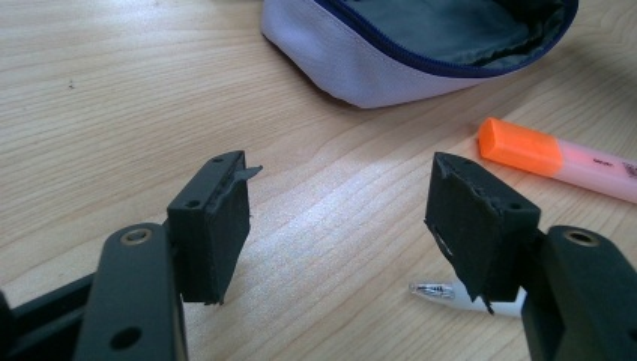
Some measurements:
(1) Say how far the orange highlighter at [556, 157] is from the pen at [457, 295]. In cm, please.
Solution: 10
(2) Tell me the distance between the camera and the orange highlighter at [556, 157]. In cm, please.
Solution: 17
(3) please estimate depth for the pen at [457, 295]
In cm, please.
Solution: 13
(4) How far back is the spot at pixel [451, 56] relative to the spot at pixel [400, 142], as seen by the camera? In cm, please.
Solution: 4
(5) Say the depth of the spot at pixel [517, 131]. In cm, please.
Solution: 18
